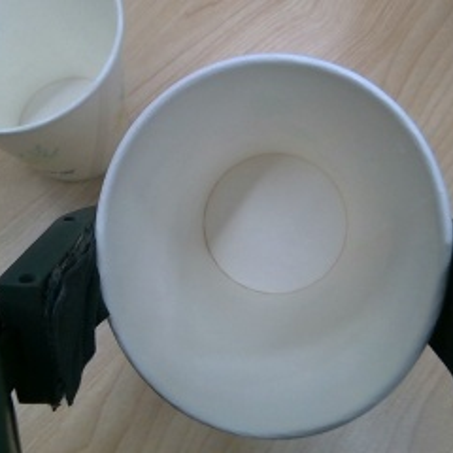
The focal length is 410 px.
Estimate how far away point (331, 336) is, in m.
0.096
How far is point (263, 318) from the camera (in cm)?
11.1
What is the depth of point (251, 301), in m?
0.120
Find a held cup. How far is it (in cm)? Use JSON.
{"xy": [272, 246], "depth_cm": 12.9}
